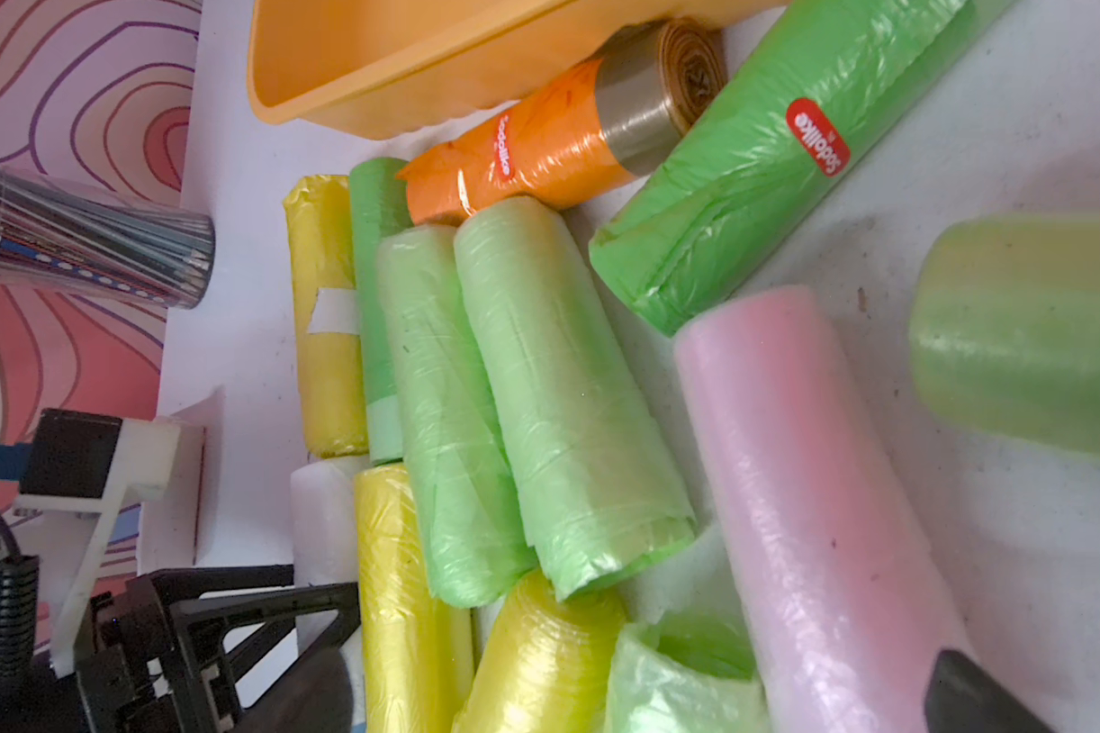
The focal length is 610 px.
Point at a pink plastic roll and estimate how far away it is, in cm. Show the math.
Pixel: (843, 593)
Opposite edges: (744, 615), (933, 566)
Apparent size = sqrt((933 - 744)^2 + (615 - 566)^2) = 195 px
True size: about 4.8 cm
Depth = focal length * true size / apparent size = 610 * 4.8 / 195 = 15.0 cm
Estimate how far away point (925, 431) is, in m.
0.177
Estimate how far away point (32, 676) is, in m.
0.229
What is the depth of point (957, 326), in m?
0.135
